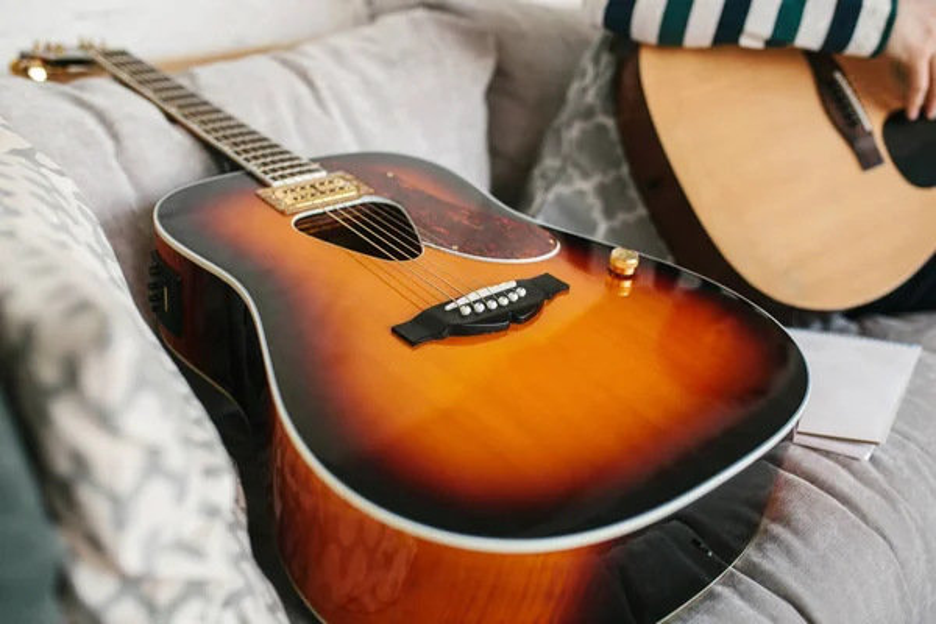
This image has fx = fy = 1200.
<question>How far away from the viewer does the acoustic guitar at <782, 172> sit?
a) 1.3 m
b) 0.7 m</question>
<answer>a)</answer>
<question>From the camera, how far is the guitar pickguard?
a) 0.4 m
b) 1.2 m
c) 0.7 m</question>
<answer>b)</answer>
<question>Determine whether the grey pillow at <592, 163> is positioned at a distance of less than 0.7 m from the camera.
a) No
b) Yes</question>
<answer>a)</answer>
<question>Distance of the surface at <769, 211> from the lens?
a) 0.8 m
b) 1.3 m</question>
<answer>b)</answer>
